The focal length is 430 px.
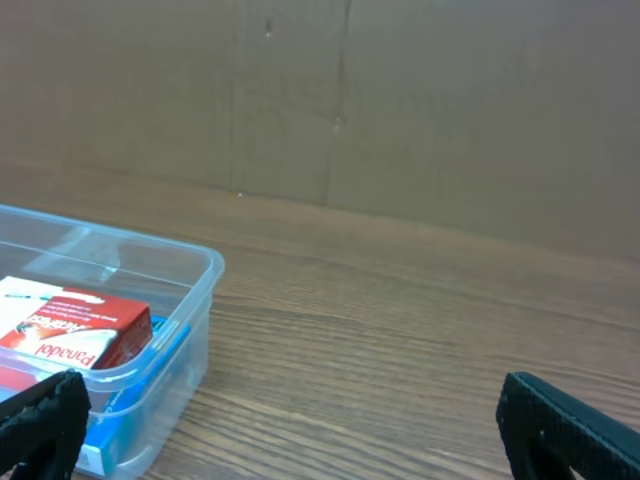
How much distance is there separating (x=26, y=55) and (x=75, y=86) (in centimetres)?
8.9

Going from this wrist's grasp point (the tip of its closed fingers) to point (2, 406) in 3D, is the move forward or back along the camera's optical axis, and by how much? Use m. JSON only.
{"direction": "back", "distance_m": 0.023}

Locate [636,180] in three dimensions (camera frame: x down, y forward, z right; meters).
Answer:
(-0.072, 0.551, 0.383)

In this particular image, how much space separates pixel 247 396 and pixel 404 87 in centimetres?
41.9

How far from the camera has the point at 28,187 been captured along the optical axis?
1.957ft

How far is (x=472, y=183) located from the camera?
0.589m

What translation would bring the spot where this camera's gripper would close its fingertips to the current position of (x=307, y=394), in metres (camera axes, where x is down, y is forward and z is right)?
(0.082, 0.233, -0.002)

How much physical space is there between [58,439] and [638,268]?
668 mm

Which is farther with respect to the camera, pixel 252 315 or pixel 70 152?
pixel 70 152

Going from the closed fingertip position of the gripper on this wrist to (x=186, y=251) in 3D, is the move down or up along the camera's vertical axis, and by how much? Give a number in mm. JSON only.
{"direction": "up", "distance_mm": 26}

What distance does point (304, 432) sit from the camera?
29.7 centimetres

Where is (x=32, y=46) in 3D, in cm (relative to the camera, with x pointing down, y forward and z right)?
(-29.2, 61.3, -43.2)

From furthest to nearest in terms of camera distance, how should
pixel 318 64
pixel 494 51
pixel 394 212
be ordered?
pixel 394 212, pixel 318 64, pixel 494 51

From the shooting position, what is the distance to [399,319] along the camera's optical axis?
423 millimetres

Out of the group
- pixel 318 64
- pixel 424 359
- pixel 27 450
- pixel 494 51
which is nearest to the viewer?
pixel 27 450

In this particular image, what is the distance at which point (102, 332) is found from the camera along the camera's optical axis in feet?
0.849

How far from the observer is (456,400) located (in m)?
0.341

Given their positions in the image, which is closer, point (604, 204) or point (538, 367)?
point (538, 367)

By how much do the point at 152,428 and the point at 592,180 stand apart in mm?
567

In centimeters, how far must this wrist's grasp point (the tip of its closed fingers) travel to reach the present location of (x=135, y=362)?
13.9

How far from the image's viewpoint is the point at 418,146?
1.906ft

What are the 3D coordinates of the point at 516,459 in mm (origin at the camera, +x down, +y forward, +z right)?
(45, 91, 40)

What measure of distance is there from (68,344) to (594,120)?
0.587 m

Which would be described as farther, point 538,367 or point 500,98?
point 500,98

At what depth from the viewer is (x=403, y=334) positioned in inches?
15.95

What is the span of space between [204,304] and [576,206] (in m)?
0.513

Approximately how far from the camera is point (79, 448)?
91 millimetres
